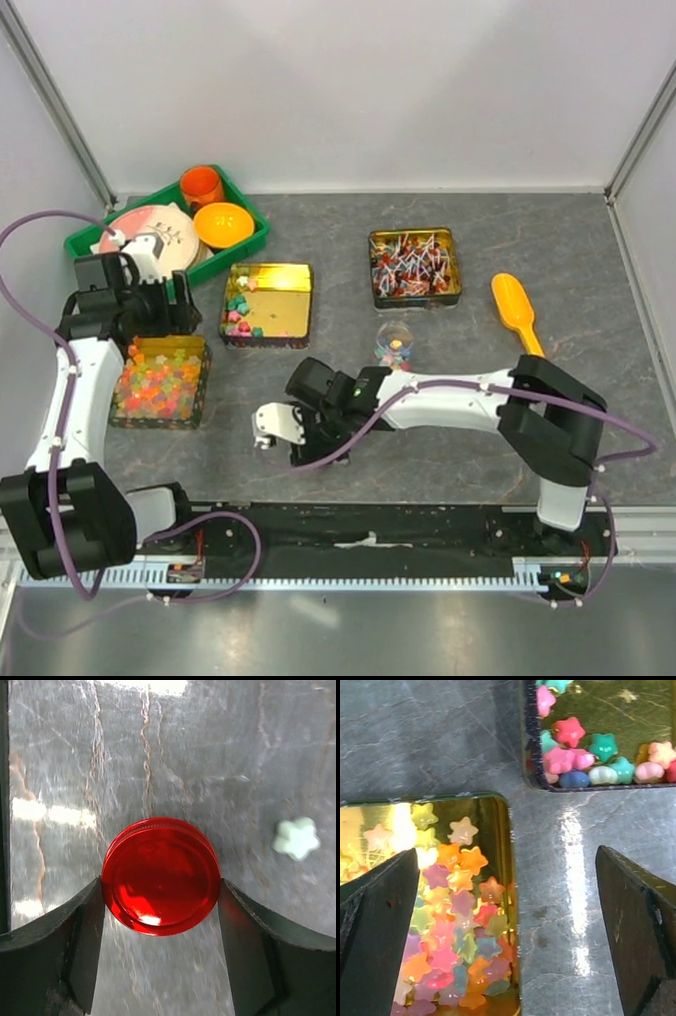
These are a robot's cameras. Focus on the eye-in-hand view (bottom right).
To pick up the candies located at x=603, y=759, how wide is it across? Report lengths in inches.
~0.9 in

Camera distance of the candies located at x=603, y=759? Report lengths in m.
~0.295 m

